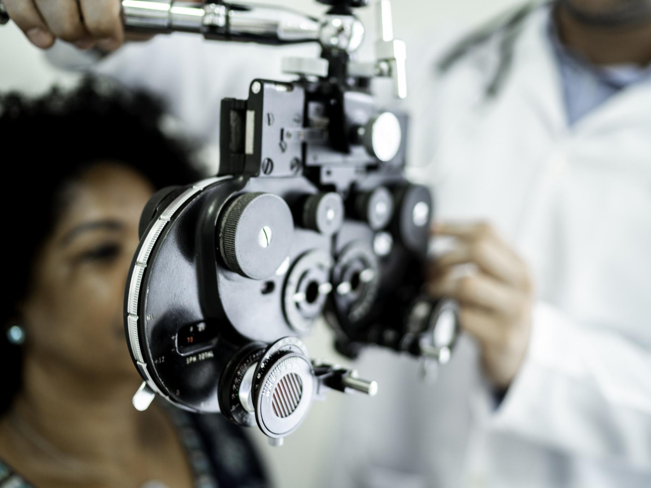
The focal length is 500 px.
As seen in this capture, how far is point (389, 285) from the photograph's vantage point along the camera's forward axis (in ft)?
1.76

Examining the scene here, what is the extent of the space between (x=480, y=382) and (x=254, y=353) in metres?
0.53

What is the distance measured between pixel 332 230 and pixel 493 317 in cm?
37

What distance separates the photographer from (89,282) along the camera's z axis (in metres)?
0.59

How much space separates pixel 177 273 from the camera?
1.06 ft

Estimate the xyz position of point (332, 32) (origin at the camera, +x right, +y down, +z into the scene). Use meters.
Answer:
(0.01, -0.16, 0.38)

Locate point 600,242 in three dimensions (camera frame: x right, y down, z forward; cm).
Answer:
(41, 0, 75)

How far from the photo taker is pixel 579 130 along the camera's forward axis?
30.7 inches

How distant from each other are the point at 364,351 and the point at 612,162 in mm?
499

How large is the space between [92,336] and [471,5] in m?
1.09

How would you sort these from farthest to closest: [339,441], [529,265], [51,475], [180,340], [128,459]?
[339,441] > [529,265] > [128,459] > [51,475] > [180,340]

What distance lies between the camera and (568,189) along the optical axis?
30.6 inches

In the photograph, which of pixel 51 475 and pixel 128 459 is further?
pixel 128 459

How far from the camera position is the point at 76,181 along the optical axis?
60 cm

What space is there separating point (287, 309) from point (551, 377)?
0.49 meters

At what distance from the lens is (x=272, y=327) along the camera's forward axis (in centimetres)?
38

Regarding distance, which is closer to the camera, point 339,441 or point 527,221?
point 527,221

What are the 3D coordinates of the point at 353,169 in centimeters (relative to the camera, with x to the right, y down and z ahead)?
(2, -7, 44)

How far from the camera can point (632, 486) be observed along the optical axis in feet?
2.46

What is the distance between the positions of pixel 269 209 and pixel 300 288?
0.08 m

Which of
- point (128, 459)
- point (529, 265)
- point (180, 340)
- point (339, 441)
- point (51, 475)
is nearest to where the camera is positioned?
point (180, 340)

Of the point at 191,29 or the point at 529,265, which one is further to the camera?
the point at 529,265

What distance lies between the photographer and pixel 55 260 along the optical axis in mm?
589
